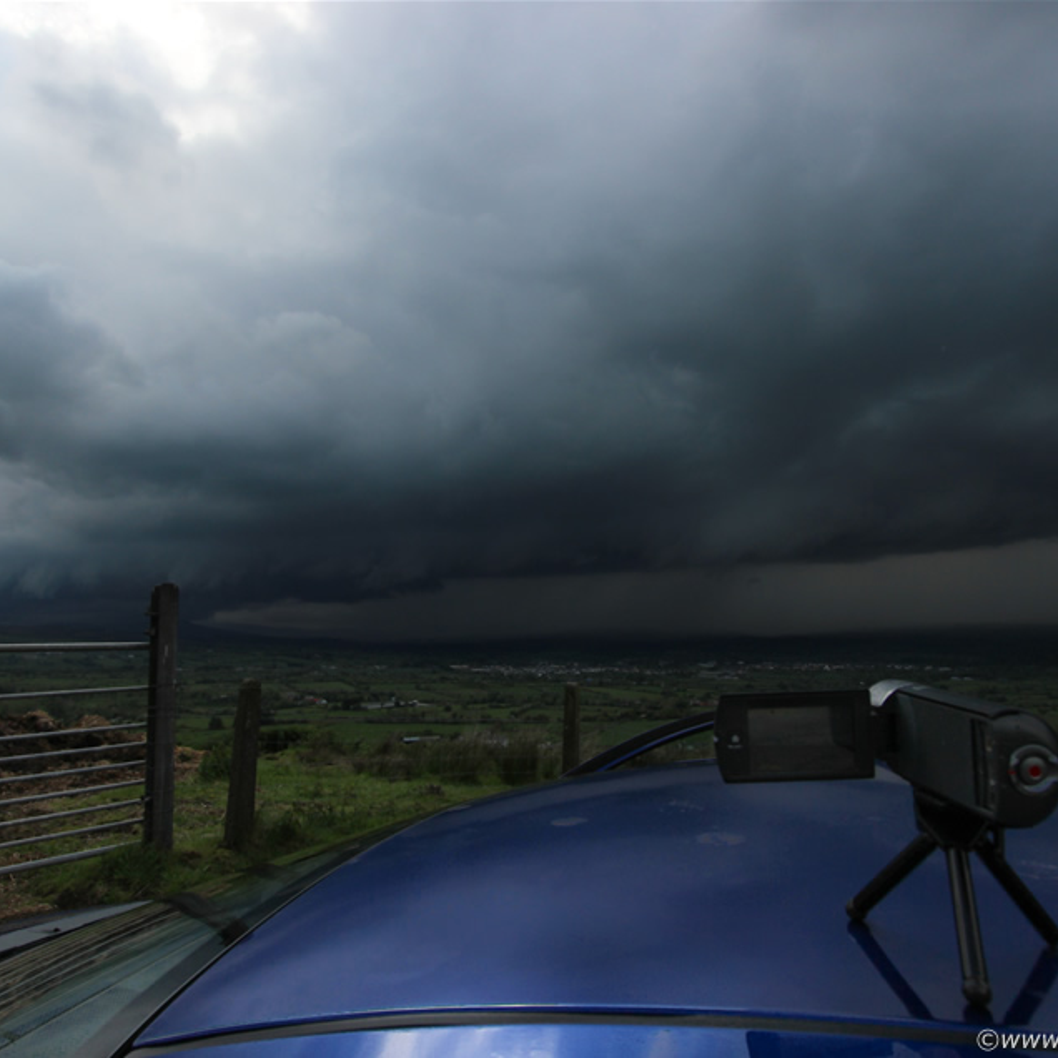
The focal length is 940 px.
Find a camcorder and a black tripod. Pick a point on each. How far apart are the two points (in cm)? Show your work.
Camcorder: pixel (942, 774), depth ≈ 47.5 cm
Black tripod: pixel (962, 895), depth ≈ 46.8 cm
Offset across the image ≈ 5.9 cm
Depth offset = 47.5 − 46.8 = 0.7 cm
Straight-line distance = √(offset across the image² + depth offset²) = √(5.9² + 0.7²) = 5.9 cm
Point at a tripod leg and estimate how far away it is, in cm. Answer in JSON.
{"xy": [967, 929], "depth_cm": 45.7}
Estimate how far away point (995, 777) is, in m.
0.440
